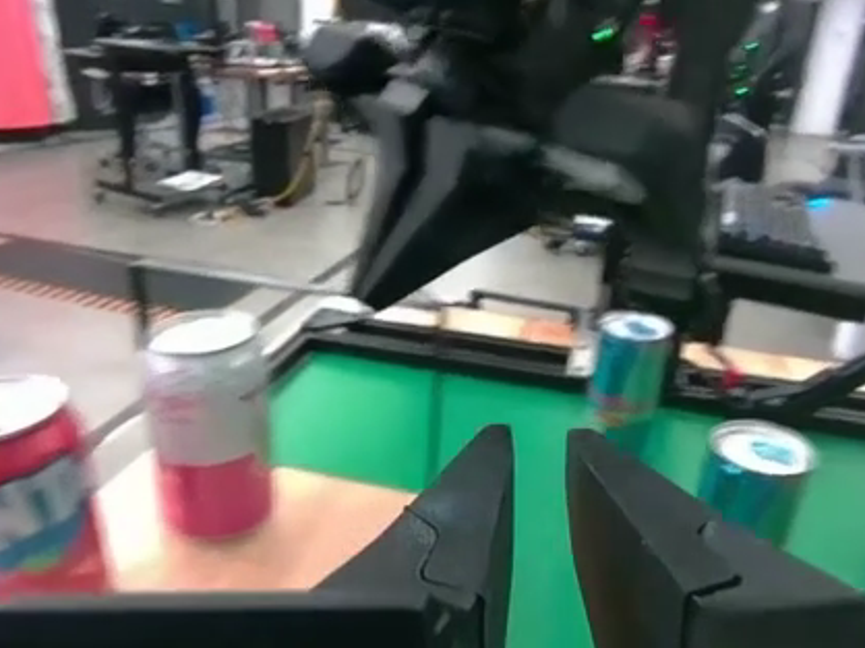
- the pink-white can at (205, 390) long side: 129 mm
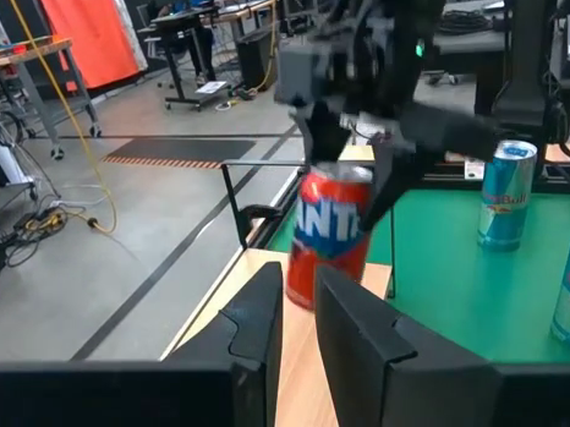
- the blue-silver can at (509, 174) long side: 138 mm
